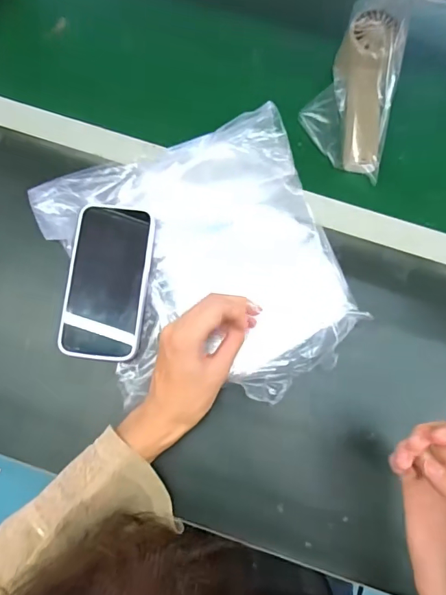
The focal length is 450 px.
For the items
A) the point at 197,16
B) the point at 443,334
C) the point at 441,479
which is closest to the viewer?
the point at 441,479

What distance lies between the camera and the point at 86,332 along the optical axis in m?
0.430

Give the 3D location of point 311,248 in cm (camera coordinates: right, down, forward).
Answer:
(8.7, -4.8, 44.7)

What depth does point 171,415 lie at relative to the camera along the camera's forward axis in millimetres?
370

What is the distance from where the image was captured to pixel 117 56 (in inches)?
20.71

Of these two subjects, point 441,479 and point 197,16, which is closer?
point 441,479

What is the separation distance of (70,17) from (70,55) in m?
0.042

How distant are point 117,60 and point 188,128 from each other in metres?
0.110

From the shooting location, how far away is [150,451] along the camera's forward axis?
374 mm

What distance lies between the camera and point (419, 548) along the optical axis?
0.336m

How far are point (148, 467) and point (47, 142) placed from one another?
346 mm

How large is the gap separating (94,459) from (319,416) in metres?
0.213

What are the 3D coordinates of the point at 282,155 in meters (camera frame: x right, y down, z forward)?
(0.058, -0.139, 0.445)

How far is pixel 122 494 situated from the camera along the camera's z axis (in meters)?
0.371

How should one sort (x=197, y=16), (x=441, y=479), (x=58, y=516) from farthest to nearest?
(x=197, y=16) > (x=58, y=516) > (x=441, y=479)

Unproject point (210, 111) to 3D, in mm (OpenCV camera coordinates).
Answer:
(-15, -222, 540)

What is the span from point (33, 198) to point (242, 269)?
0.213 m

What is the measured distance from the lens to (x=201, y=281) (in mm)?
450

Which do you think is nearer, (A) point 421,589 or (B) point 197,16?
(A) point 421,589

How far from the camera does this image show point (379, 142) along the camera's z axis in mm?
460

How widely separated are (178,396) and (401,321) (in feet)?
0.779

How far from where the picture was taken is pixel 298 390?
0.445m

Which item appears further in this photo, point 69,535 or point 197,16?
point 197,16
